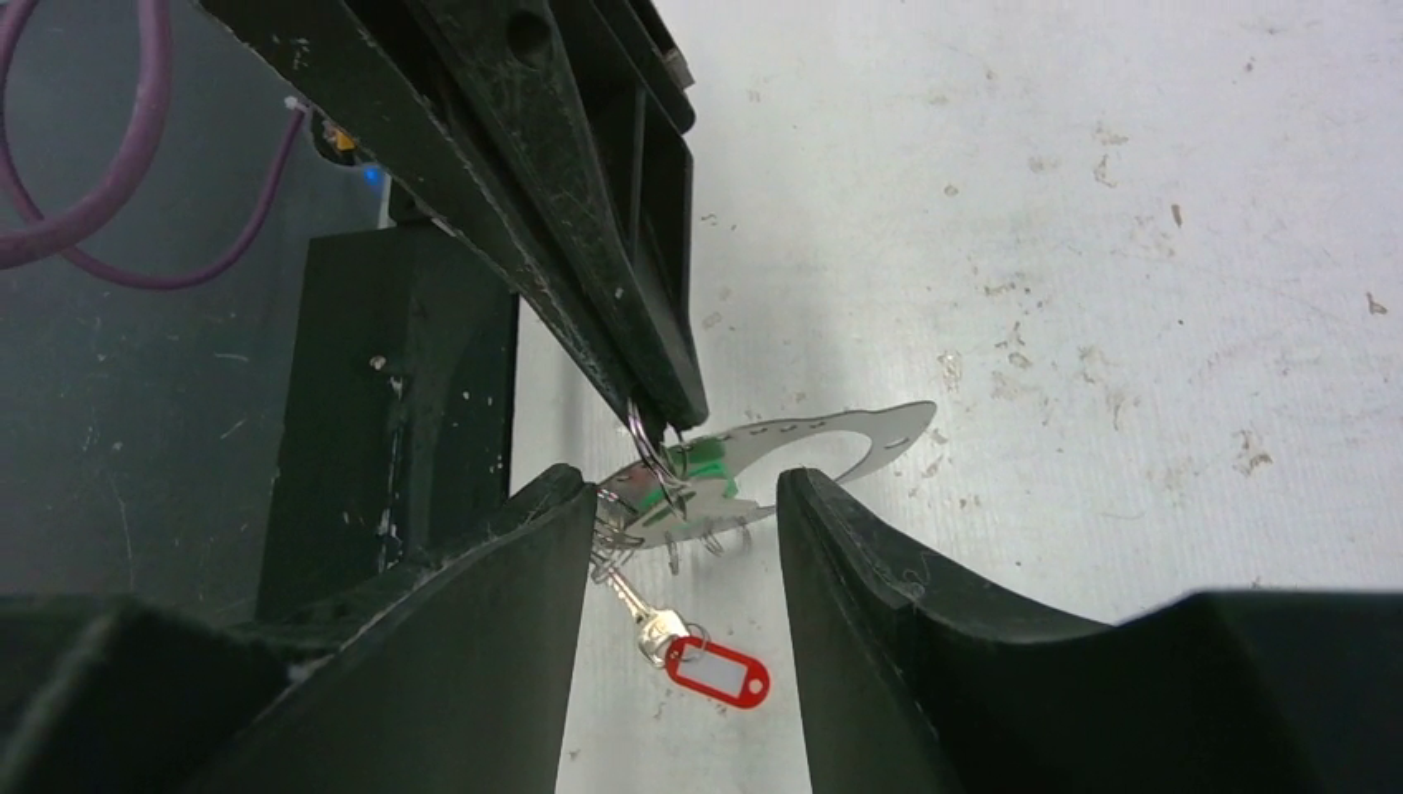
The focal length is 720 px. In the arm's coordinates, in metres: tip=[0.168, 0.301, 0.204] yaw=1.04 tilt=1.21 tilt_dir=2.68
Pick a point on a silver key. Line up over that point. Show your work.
Silver key: pixel (659, 624)
Going straight down, the gripper lands at: (697, 501)
Gap right in the image ≈ -0.048 m
Gap up in the image ≈ -0.023 m
Image right, in the arm's axes = (cos(yaw), sin(yaw)) = (cos(1.04), sin(1.04)) = (0.506, 0.862)
Image up, in the arm's axes = (-sin(yaw), cos(yaw)) = (-0.862, 0.506)
Move = gap right × image right + gap up × image up = -0.048 × (0.506, 0.862) + (-0.023) × (-0.862, 0.506) = (-0.004, -0.053) m
Target = tip + move = (0.168, 0.301) + (-0.004, -0.053) = (0.164, 0.248) m
Distance to move = √((-0.004)² + (-0.053)²) = 0.053 m
Lined up already (within 0.02 m)? 0.053 ≥ 0.02, so no
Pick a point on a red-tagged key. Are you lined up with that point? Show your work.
Red-tagged key: pixel (708, 669)
Going straight down, the gripper lands at: (697, 501)
Gap right in the image ≈ -0.025 m
Gap up in the image ≈ -0.042 m
Image right, in the arm's axes = (cos(yaw), sin(yaw)) = (cos(1.04), sin(1.04)) = (0.506, 0.862)
Image up, in the arm's axes = (-sin(yaw), cos(yaw)) = (-0.862, 0.506)
Move = gap right × image right + gap up × image up = -0.025 × (0.506, 0.862) + (-0.042) × (-0.862, 0.506) = (0.024, -0.043) m
Target = tip + move = (0.168, 0.301) + (0.024, -0.043) = (0.192, 0.258) m
Distance to move = √(0.024² + (-0.043)²) = 0.049 m
Lined up (within 0.02 m)? 0.049 ≥ 0.02, so no
